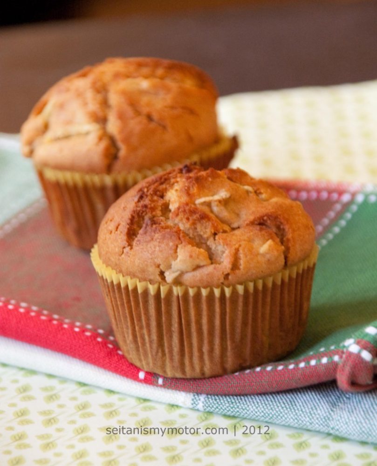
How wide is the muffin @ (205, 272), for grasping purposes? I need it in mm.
68 mm
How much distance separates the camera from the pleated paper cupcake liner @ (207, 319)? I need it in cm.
34.4 cm
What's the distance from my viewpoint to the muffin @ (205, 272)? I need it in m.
0.337 m
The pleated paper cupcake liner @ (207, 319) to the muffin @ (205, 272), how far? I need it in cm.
1.7 cm
